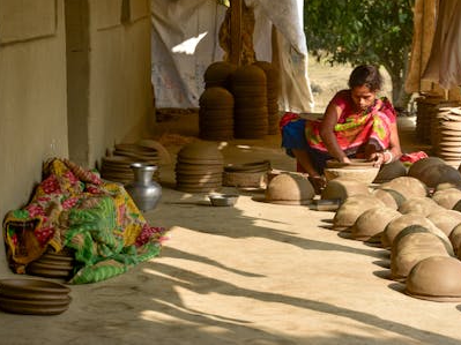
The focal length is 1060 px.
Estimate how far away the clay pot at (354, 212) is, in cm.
781.2
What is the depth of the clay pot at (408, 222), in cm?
701.2
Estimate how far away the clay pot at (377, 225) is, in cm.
743.8
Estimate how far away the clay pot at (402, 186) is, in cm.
847.7
